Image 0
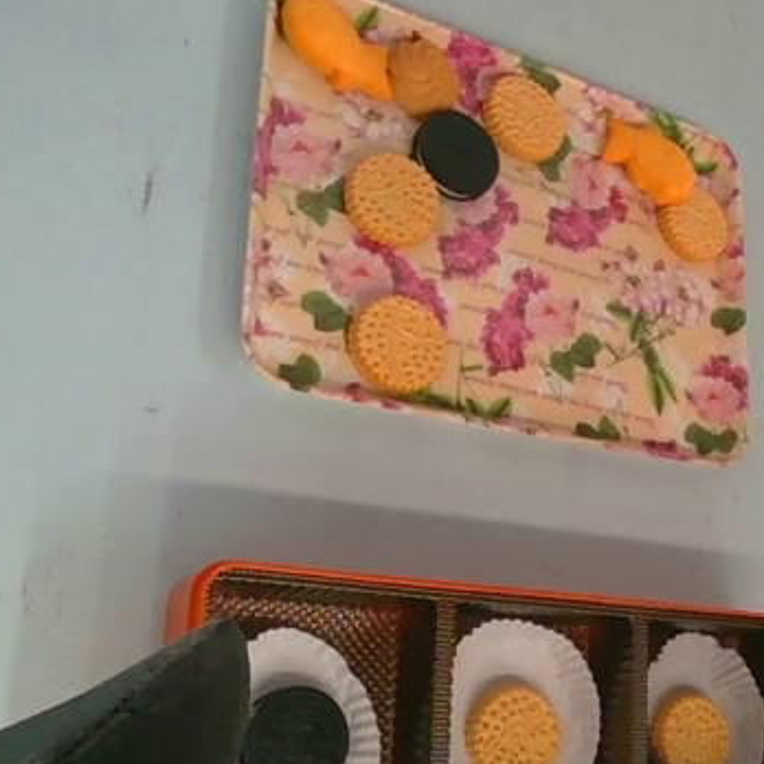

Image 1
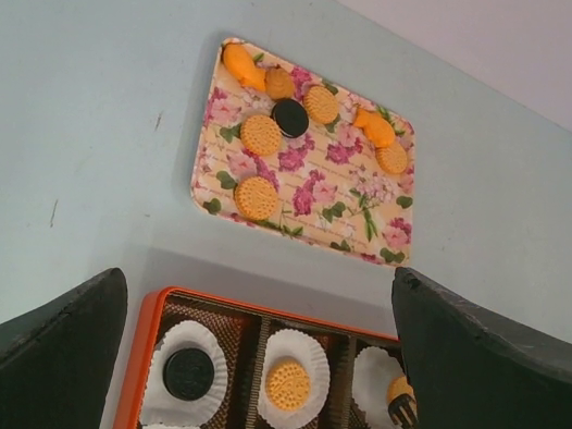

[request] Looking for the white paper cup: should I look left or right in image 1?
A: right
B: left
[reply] B: left
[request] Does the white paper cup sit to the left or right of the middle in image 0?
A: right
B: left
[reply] A: right
